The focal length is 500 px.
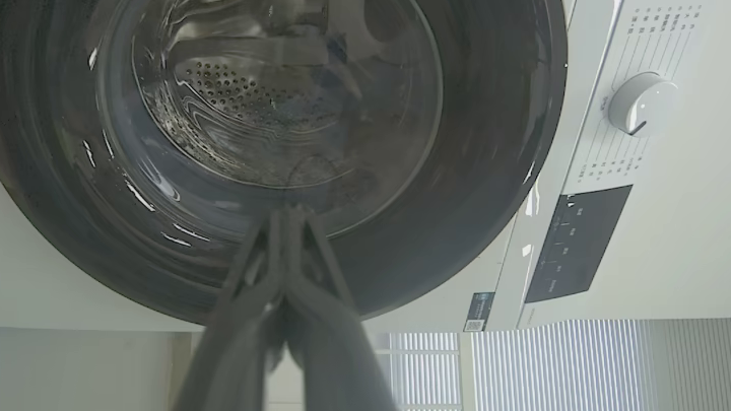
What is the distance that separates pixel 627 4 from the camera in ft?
1.44

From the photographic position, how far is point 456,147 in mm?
467

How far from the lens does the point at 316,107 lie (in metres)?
0.48

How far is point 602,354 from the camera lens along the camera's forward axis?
1969mm

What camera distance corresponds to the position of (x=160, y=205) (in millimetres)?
490

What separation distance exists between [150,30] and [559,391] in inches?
80.37

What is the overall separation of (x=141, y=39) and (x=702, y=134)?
55.9 cm

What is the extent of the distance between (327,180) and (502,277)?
238 mm

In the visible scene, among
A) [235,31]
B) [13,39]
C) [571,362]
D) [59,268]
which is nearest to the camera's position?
[13,39]

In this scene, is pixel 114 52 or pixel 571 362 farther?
pixel 571 362

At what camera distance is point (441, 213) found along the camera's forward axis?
0.49m

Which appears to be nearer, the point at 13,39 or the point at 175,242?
the point at 13,39

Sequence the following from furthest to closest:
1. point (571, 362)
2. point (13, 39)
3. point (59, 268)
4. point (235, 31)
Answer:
point (571, 362) > point (59, 268) > point (235, 31) > point (13, 39)

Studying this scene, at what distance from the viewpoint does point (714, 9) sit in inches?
17.95

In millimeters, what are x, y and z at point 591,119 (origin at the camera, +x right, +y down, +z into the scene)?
(213, -83, 500)

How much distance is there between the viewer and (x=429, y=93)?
0.46m

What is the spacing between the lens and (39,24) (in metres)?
0.36

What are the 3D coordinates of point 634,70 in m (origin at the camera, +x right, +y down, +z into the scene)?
(0.241, -0.123, 0.476)

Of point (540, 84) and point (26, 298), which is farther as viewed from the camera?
point (26, 298)

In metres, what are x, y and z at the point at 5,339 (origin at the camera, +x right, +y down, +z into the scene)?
(-0.610, 0.230, 0.786)

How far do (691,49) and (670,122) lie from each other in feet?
0.25

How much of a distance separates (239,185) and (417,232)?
195 mm
